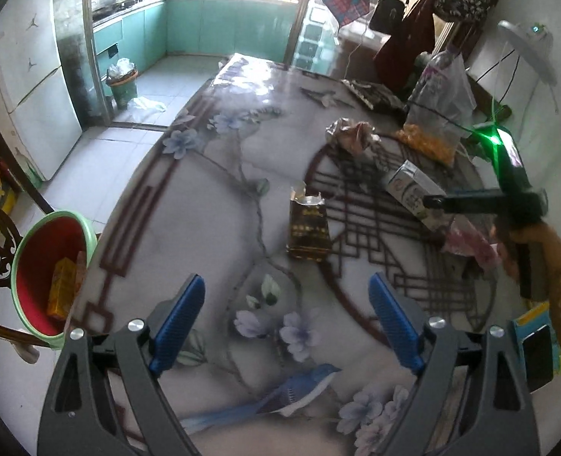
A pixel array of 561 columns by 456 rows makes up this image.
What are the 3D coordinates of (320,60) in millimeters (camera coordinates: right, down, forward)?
(188, -797, 900)

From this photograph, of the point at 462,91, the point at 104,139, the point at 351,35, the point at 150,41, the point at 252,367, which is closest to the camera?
the point at 252,367

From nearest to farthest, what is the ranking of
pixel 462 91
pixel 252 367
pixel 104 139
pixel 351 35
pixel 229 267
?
pixel 252 367, pixel 229 267, pixel 462 91, pixel 351 35, pixel 104 139

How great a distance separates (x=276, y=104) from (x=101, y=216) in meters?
1.11

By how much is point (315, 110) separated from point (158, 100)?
166.6cm

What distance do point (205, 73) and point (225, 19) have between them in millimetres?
681

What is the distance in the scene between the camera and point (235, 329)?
0.708 feet

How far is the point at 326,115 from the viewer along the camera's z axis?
0.42m

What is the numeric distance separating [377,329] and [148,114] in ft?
6.02

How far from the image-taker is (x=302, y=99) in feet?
1.44

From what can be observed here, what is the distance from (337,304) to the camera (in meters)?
0.25

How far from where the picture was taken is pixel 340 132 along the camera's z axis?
35.6cm

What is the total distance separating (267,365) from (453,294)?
0.29 meters

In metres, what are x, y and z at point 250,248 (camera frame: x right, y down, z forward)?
(-0.034, 0.024, 0.261)

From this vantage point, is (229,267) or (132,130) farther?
(132,130)

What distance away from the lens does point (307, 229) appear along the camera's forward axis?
0.26 meters

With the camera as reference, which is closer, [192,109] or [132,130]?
[192,109]

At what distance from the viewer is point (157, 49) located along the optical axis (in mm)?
1704

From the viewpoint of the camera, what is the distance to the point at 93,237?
0.29 m

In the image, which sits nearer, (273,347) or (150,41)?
(273,347)

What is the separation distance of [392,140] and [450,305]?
34.7 centimetres

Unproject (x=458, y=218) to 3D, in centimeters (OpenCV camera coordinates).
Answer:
(28.1, -1.0, 29.3)

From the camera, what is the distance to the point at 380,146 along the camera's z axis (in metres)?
0.41
